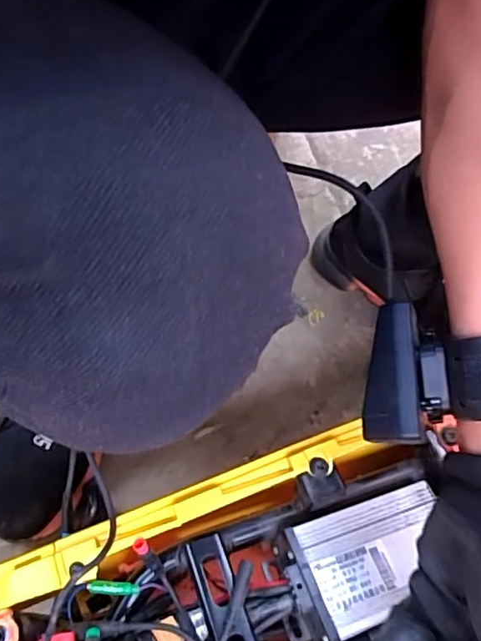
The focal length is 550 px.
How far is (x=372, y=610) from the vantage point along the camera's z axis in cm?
31.1

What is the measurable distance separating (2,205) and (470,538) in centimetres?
21.4

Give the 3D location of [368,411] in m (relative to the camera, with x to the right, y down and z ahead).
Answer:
(0.065, 0.046, 0.279)

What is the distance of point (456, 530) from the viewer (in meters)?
0.236

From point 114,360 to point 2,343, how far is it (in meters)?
0.034

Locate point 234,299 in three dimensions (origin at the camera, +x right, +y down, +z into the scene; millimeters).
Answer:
(-2, -6, 159)

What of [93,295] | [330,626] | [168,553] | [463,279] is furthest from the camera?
[168,553]

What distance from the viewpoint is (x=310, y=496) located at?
1.146 feet

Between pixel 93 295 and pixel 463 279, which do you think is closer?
pixel 93 295

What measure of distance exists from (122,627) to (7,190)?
266 mm

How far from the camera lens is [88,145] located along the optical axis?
149 mm

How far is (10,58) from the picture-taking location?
18.1cm

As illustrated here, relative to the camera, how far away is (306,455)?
1.174ft

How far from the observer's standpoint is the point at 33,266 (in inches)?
5.61

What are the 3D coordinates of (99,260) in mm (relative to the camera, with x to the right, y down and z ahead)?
(-37, -15, 143)

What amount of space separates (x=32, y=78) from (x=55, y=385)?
0.094 meters

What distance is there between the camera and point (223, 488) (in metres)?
0.341

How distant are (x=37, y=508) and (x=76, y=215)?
0.437 m

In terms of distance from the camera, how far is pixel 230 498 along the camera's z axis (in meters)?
0.338

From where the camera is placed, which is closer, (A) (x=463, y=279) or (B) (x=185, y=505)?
(A) (x=463, y=279)

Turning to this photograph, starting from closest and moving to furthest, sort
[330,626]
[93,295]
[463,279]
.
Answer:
[93,295] → [463,279] → [330,626]

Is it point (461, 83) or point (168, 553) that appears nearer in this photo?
point (461, 83)

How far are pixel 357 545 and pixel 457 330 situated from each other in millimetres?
162
